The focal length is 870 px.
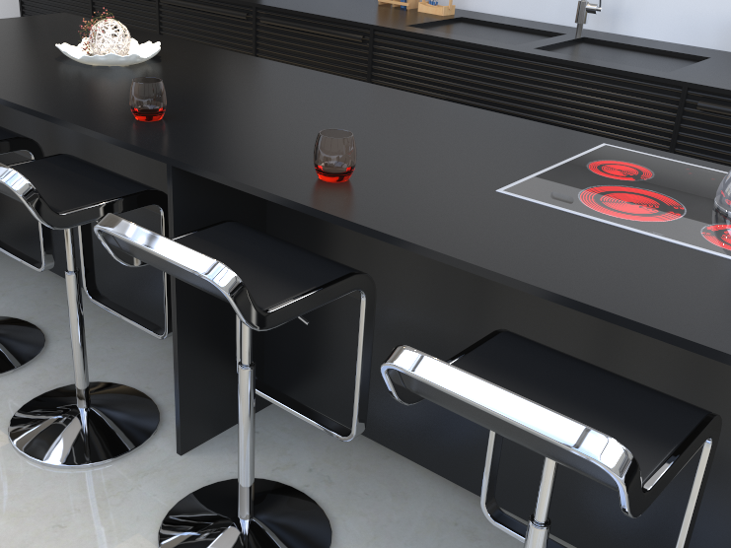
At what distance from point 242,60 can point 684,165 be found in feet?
5.20

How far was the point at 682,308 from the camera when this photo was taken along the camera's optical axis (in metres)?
1.47

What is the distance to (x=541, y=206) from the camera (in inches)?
74.4

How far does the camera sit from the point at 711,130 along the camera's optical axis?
3.19 m

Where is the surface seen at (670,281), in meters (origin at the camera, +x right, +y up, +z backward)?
(0.54, -0.01, -1.57)

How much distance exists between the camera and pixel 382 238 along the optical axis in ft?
5.59

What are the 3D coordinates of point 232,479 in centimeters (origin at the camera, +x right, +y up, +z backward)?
(-35, -54, -230)

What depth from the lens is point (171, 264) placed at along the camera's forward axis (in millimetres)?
1663

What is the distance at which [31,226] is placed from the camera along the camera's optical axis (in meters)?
3.19

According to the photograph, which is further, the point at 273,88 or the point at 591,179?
the point at 273,88

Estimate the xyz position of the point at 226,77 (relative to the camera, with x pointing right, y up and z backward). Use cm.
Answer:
(-45, 64, -284)

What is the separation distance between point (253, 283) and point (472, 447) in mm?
769

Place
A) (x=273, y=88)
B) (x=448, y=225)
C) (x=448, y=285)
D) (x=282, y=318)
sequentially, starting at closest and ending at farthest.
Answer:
1. (x=282, y=318)
2. (x=448, y=225)
3. (x=448, y=285)
4. (x=273, y=88)

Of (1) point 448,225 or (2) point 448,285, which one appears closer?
(1) point 448,225

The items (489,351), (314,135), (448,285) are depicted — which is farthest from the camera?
(314,135)

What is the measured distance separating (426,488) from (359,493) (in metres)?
0.18

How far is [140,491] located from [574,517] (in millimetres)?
1089

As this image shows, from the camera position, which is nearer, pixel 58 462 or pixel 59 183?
pixel 59 183

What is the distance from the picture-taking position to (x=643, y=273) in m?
1.60

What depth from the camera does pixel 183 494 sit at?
2254mm

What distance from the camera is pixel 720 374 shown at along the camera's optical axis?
170 cm

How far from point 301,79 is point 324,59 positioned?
1.41m

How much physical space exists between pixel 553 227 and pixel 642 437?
1.87ft
